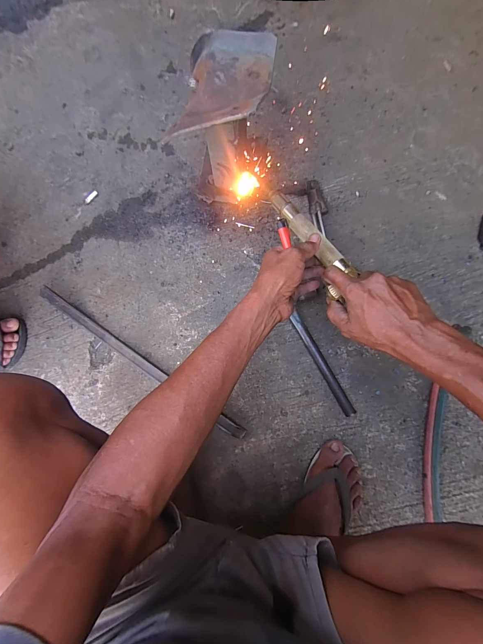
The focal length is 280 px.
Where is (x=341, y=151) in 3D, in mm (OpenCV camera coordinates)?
(216, -368, 623)

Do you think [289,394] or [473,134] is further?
[473,134]

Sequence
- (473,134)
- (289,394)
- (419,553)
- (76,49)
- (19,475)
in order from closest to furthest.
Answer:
(19,475), (419,553), (289,394), (473,134), (76,49)

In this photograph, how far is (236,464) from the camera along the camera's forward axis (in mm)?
542

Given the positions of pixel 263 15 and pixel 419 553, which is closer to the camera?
pixel 419 553

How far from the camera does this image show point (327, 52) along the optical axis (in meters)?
0.654

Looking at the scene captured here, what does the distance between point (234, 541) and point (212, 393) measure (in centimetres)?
23.5

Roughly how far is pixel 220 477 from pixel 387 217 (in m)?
0.617

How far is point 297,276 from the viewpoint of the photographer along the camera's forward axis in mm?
343

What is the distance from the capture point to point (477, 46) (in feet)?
2.128

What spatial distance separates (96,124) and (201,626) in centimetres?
88.7

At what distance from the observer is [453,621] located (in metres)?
0.191

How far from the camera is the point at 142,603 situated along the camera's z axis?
0.959ft

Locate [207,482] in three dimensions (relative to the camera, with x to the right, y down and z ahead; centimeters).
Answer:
(-6.4, 30.4, 53.6)

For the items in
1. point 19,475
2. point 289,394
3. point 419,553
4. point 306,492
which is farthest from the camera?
point 289,394

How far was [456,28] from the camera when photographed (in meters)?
0.655

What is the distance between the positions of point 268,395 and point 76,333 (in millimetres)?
425

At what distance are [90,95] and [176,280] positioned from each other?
1.642 feet

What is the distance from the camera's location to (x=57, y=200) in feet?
2.151

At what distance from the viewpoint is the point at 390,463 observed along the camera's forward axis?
0.530 metres

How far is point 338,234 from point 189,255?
1.034 ft

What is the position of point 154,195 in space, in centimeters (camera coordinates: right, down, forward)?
(-19.3, -27.9, 62.9)
